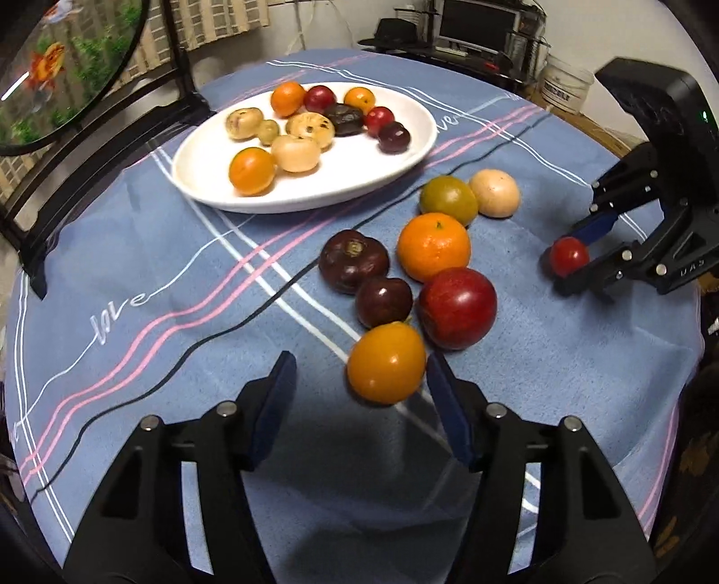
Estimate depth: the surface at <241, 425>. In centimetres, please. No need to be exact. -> 7 centimetres
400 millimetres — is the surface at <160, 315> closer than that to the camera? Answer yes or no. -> yes
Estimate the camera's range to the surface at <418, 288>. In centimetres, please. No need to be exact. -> 16 centimetres
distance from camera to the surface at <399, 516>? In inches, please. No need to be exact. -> 4 inches
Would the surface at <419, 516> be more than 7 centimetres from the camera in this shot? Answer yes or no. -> yes
